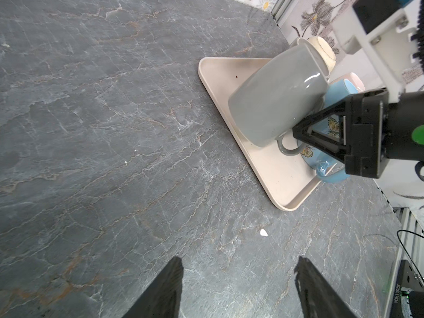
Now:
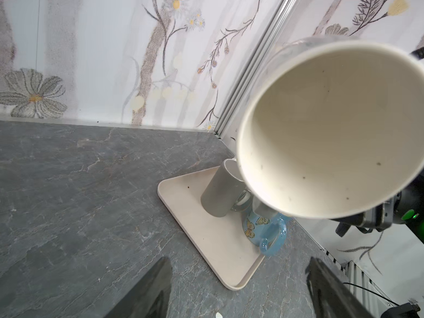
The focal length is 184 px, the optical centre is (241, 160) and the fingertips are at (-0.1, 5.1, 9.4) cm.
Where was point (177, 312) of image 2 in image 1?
[218, 219]
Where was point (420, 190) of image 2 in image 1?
out of view
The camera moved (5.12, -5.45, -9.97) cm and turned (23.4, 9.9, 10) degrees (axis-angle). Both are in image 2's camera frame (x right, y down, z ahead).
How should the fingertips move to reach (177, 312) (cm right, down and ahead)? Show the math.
Same point in image 1: (218, 219)
Lens distortion: small, but non-square pixels can throw off triangulation
Depth ≈ 26.6 cm
Right of the camera ≈ -9.4 cm
Down from the camera ≈ 20.6 cm
From the fingertips = (right, down, depth) - fingertips = (-9.4, 20.6, 26.6) - (-0.1, 5.1, 9.4) = (-9.3, 15.5, 17.2) cm
Would closing now pinch that exact spot? no
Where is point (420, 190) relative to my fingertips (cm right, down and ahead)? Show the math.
Same point in image 1: out of view, so can't triangulate
Depth ≈ 19.4 cm
Right of the camera ≈ 18.8 cm
Down from the camera ≈ 3.0 cm
From the fingertips = (right, down, depth) - fingertips = (18.8, 3.0, 19.4) - (-0.1, 5.1, 9.4) = (18.9, -2.1, 10.0) cm
Would closing now pinch that exact spot? no
